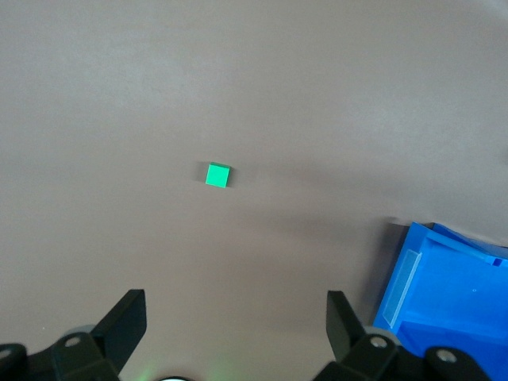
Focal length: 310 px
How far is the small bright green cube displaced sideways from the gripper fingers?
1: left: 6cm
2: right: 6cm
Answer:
1
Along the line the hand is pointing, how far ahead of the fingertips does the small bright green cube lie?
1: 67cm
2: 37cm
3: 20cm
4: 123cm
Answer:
2
